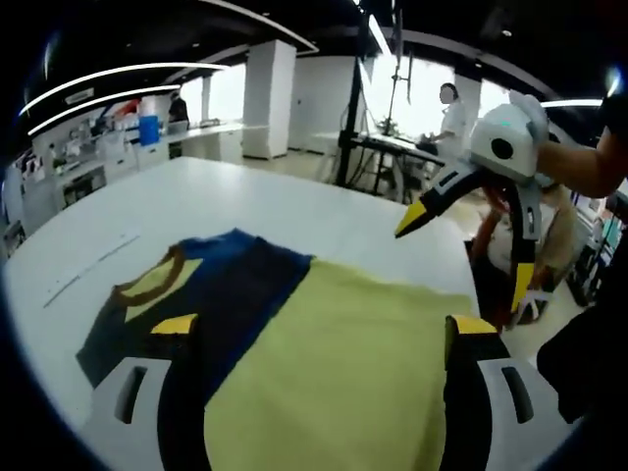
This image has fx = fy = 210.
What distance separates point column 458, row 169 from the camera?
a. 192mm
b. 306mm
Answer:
a. 192mm
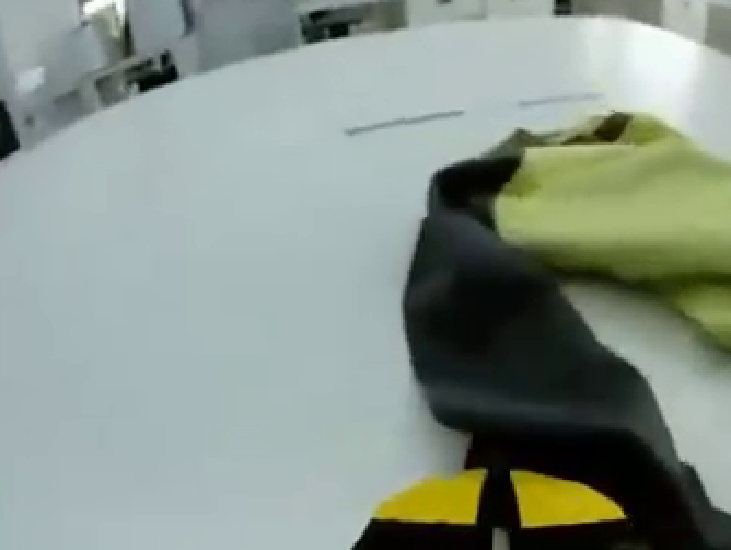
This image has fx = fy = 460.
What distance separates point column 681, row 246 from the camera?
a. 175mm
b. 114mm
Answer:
a. 175mm
